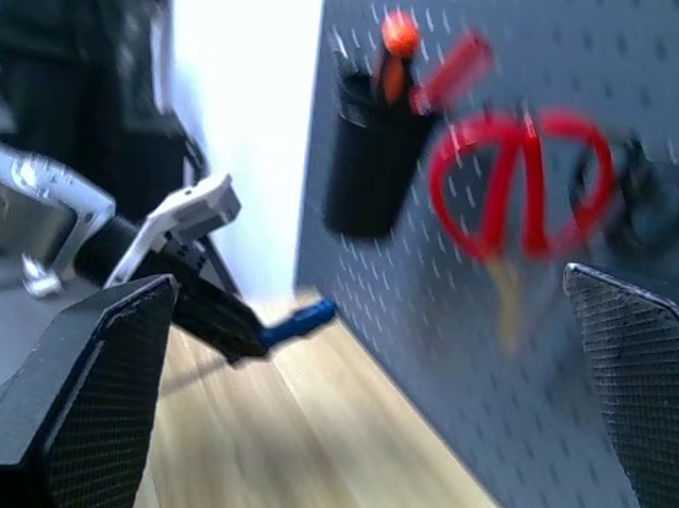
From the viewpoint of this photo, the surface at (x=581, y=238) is 328 millimetres away.
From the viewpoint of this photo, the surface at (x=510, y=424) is 417 millimetres away.
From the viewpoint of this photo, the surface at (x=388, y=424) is 490 millimetres away.
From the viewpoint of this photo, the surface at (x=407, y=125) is 360 millimetres away.
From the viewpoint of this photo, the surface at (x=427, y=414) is 513 millimetres away.
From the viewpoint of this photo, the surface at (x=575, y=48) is 327 millimetres away.
